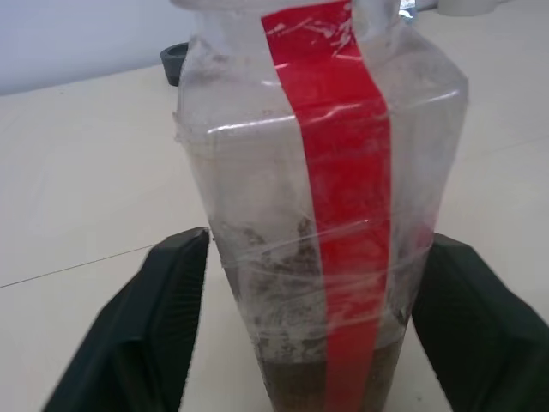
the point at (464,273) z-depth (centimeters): 6.7
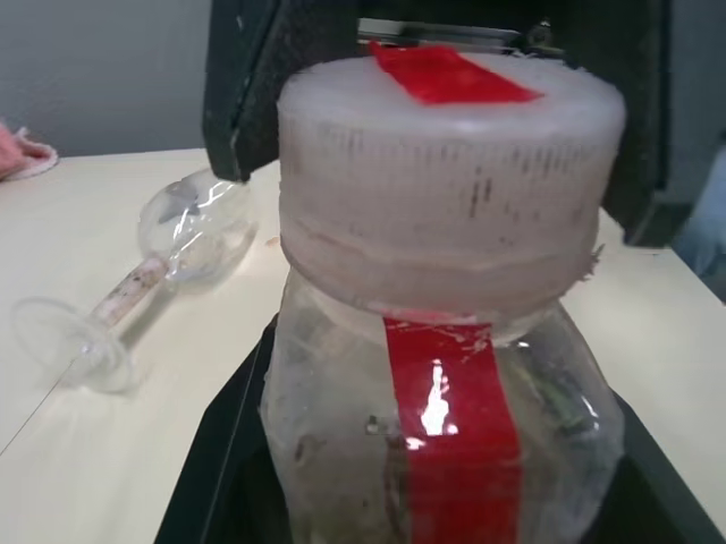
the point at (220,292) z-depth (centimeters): 32.1
